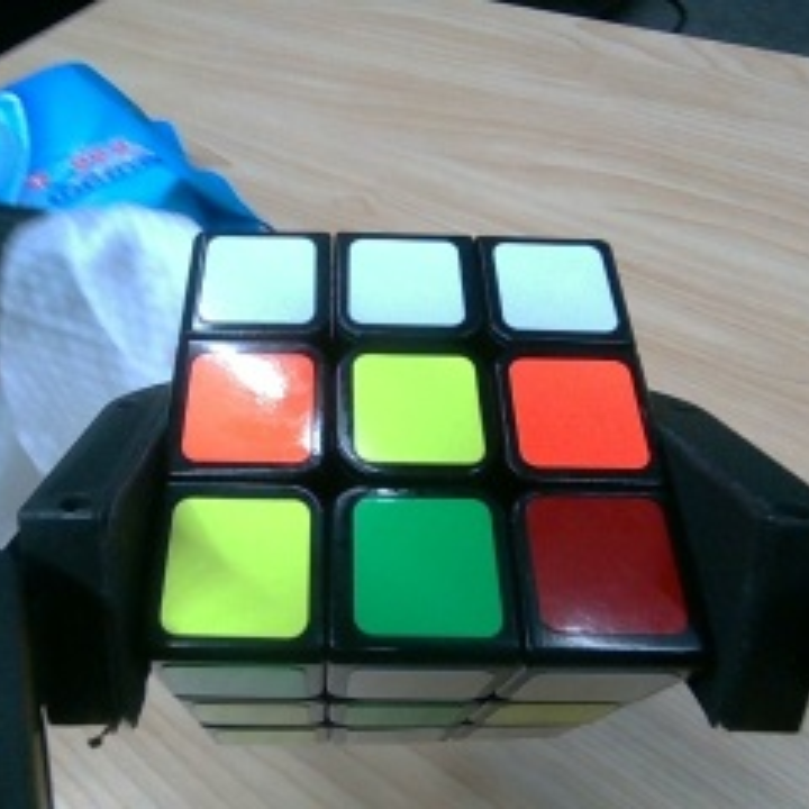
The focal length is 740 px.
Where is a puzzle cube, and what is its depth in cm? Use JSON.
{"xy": [416, 453], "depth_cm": 7.2}
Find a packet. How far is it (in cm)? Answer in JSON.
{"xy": [48, 146], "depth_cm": 25.2}
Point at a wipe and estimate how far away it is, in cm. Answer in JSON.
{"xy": [89, 335], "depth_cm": 14.0}
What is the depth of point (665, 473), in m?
0.07
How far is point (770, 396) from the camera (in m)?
0.23
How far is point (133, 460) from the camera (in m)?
0.07
